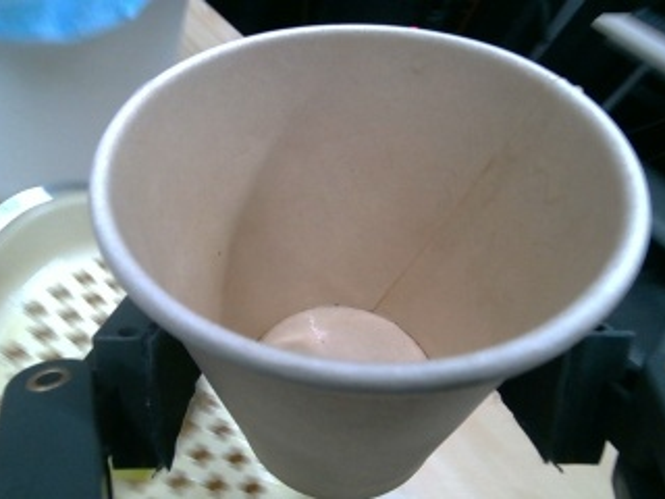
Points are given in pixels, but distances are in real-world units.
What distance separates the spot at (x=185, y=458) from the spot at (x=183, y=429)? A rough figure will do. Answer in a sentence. It's about 10 millimetres.
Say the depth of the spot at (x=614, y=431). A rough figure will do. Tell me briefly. 72 millimetres from the camera.
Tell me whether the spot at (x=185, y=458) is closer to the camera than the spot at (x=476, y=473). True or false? True
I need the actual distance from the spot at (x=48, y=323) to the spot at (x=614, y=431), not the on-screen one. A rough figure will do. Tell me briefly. Around 170 millimetres, point to point.
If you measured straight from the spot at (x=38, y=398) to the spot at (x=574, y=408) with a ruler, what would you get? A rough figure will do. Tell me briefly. About 79 millimetres, straight-line.
